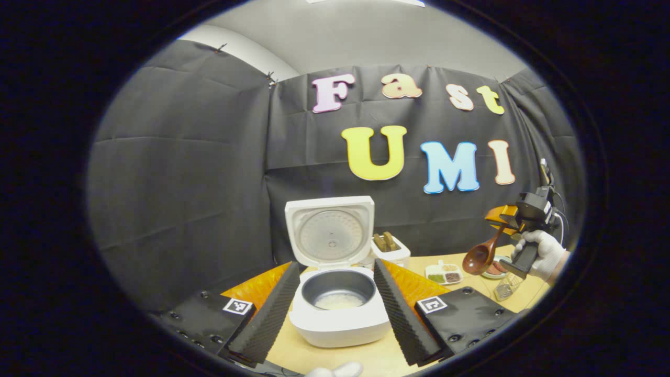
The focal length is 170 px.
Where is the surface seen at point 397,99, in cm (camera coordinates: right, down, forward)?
(38.9, -64.7, 84.5)

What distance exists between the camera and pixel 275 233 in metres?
1.083

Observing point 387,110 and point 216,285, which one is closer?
point 216,285

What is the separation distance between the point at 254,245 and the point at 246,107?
1.050m

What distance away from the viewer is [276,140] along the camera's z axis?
1069mm

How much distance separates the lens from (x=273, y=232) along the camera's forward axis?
108.6 cm

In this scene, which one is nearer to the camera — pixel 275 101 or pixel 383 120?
pixel 383 120

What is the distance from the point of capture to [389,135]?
33.66 inches

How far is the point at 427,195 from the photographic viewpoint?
2.758 ft

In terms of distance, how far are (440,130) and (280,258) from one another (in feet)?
4.767

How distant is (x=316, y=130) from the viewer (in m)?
1.001

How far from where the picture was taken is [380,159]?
2.945 ft

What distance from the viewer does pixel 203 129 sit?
2.060 ft

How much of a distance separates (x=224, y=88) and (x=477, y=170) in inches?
66.13

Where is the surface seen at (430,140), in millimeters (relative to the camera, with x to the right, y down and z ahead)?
(544, -329, 808)

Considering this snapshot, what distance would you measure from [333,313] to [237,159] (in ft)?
3.202

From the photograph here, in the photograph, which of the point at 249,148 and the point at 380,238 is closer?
the point at 380,238

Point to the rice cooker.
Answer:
[339,309]
